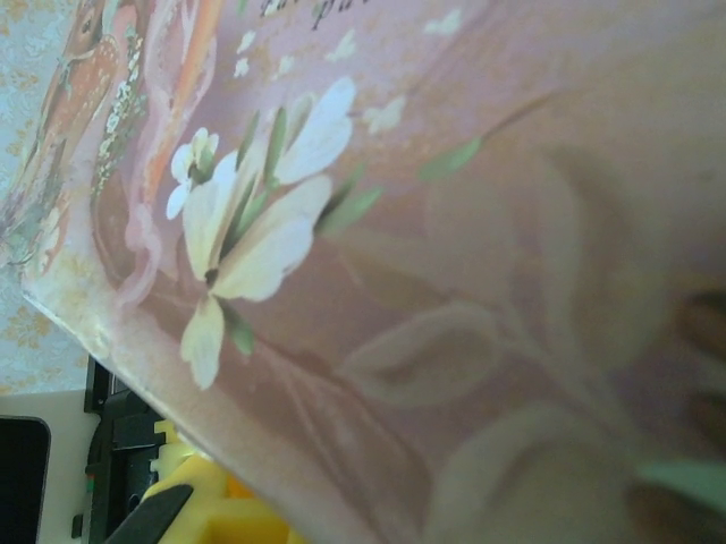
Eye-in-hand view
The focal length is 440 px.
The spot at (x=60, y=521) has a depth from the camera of 146 mm.
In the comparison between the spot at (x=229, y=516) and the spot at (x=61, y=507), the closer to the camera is the spot at (x=229, y=516).
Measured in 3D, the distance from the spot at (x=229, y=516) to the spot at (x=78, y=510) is 134 mm.
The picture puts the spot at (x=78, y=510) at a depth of 151 mm.
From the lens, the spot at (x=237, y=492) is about 63 mm away.
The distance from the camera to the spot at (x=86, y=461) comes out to 155 mm.
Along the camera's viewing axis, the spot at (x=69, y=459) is 152 mm out.
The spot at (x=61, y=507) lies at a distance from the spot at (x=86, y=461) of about 14 mm.
